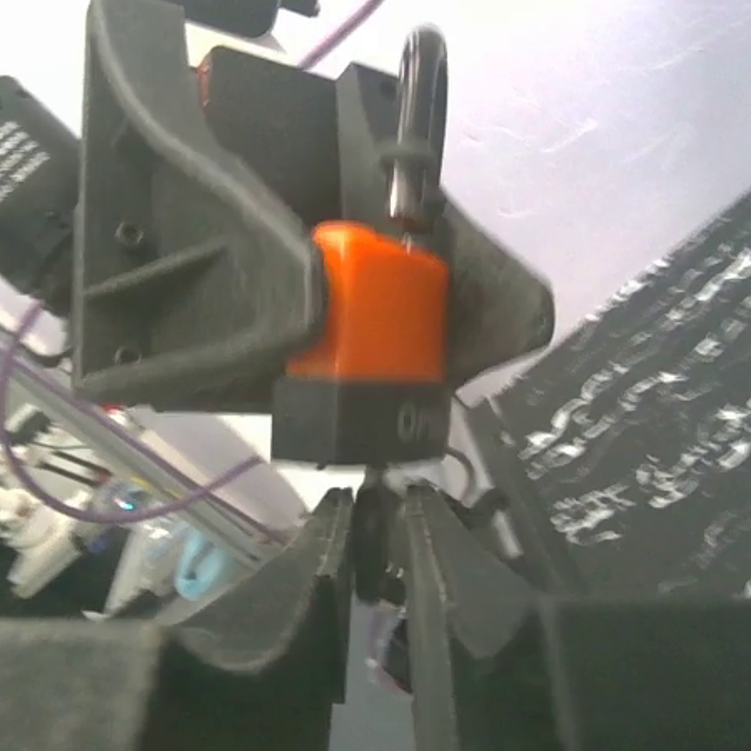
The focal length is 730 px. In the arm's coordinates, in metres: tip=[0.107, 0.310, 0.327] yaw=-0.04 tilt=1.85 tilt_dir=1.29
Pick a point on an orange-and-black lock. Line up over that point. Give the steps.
Orange-and-black lock: at (362, 394)
Where the gripper would land: (353, 492)
Error right in the picture ≈ 0.019 m
Error up in the picture ≈ -0.011 m (measured in the arm's xy plane; from this camera angle, the point appears above the landing spot)
Picture right, in the arm's axes = (cos(yaw), sin(yaw)) = (cos(-0.04), sin(-0.04)) = (0.999, -0.040)
Picture up, in the arm's axes = (-sin(yaw), cos(yaw)) = (0.040, 0.999)
Move = error right × picture right + error up × picture up = 0.019 × (0.999, -0.040) + (-0.011) × (0.040, 0.999) = (0.019, -0.012) m
New position = tip + move = (0.107, 0.310) + (0.019, -0.012) = (0.126, 0.298) m
Distance to move = √(0.019² + (-0.012)²) = 0.022 m
Lined up before moving (within 0.02 m)? 0.022 ≥ 0.02, so no
